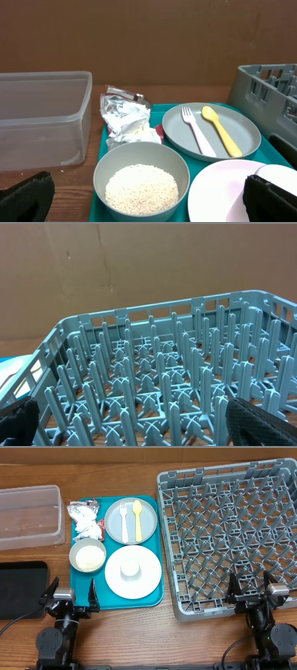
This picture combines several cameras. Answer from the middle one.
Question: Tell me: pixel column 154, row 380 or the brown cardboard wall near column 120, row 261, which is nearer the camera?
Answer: Pixel column 154, row 380.

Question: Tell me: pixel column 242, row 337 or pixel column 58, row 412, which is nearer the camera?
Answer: Pixel column 58, row 412.

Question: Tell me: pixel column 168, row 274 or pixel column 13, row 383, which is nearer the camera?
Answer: Pixel column 13, row 383.

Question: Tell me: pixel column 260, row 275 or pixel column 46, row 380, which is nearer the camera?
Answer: Pixel column 46, row 380.

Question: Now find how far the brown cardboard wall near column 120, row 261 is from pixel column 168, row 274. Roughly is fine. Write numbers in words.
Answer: One hundred thirty-eight millimetres.

